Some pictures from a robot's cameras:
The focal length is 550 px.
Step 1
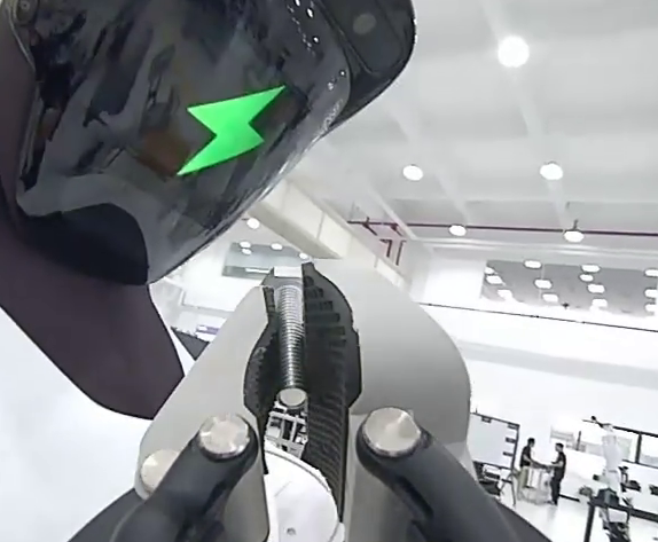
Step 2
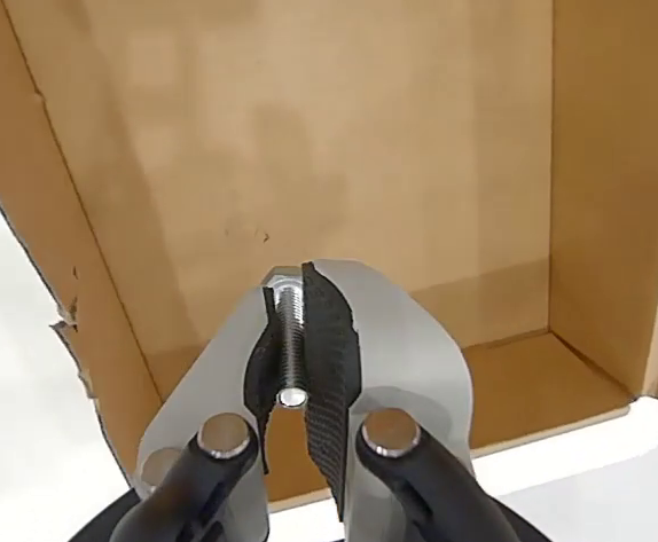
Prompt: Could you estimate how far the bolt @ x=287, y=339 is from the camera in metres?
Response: Close to 0.12 metres.

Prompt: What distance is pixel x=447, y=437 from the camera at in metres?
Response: Approximately 0.09 metres.

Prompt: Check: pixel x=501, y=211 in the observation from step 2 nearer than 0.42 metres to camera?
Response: Yes.

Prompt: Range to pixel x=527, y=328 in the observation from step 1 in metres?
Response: 7.33 metres, roughly.

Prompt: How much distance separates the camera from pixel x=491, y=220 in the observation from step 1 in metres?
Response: 7.64 metres.

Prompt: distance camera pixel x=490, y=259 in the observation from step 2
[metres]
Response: 0.26 metres, roughly.

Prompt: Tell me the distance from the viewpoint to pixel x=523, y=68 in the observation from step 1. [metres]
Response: Roughly 4.96 metres.

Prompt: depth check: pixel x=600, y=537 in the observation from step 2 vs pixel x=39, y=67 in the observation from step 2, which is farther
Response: Pixel x=600, y=537 in the observation from step 2, I'd say.

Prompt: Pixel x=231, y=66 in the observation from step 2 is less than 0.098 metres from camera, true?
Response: No.

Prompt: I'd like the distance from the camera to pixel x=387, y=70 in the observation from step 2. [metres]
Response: Its depth is about 0.22 metres.

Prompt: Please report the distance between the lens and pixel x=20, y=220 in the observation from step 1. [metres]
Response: The depth is 0.25 metres.

